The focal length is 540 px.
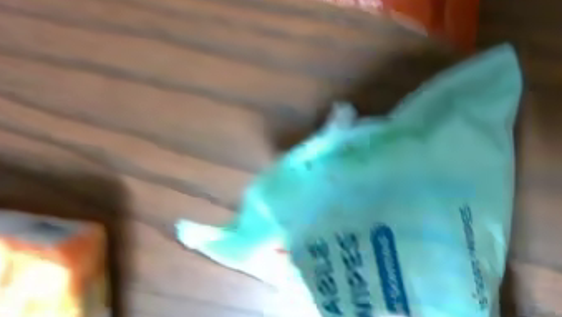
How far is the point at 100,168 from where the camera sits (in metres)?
0.165

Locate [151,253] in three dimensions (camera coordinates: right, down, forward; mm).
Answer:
(-37, 28, 166)

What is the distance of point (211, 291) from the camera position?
162 millimetres

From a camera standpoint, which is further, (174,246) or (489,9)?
(174,246)

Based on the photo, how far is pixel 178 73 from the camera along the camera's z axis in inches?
5.94

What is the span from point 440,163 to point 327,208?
0.025 metres

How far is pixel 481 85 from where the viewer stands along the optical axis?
0.113 m

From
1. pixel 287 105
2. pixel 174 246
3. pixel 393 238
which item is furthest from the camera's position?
pixel 174 246

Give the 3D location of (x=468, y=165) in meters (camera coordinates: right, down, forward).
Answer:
(0.039, 0.001, 0.109)

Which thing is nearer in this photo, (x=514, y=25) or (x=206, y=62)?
(x=514, y=25)

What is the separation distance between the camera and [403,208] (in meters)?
0.106

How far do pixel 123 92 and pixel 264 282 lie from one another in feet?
0.217

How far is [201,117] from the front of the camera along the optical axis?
15.1cm

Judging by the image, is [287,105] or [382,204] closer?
[382,204]

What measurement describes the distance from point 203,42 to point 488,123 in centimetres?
7.7

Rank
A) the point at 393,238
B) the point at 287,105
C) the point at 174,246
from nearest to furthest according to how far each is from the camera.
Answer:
the point at 393,238
the point at 287,105
the point at 174,246

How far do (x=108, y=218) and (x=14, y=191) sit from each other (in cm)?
3.2

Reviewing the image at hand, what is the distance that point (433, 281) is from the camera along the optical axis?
10.6 cm

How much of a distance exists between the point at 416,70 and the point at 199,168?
6.5 cm

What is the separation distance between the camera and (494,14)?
4.74 inches

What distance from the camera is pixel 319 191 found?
109 mm

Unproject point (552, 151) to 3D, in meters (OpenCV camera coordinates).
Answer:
(0.065, -0.002, 0.121)
